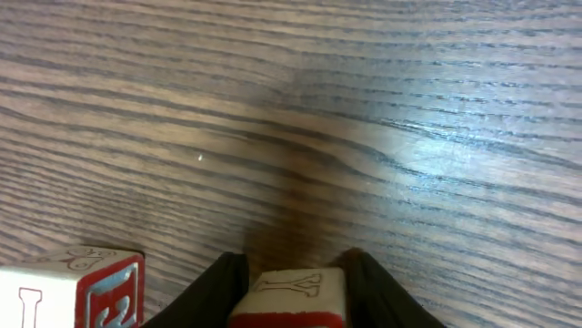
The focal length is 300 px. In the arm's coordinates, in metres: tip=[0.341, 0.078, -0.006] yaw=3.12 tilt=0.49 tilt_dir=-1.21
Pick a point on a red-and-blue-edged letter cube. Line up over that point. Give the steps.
Red-and-blue-edged letter cube: pixel (74, 292)
Going straight down, the gripper lands at: (288, 269)
Gap right in the image ≈ -0.058 m
Gap up in the image ≈ -0.003 m
Image right, in the arm's axes = (cos(yaw), sin(yaw)) = (cos(3.12), sin(3.12)) = (-1.000, 0.022)
Image up, in the arm's axes = (-sin(yaw), cos(yaw)) = (-0.022, -1.000)
Move = gap right · image right + gap up · image up = -0.058 · (-1.000, 0.022) + (-0.003) · (-0.022, -1.000) = (0.058, 0.002) m
New position = tip + move = (0.341, 0.078) + (0.058, 0.002) = (0.399, 0.080) m
Distance to move = √(0.058² + 0.002²) = 0.058 m
Lined up already (within 0.02 m)? 0.058 ≥ 0.02, so no
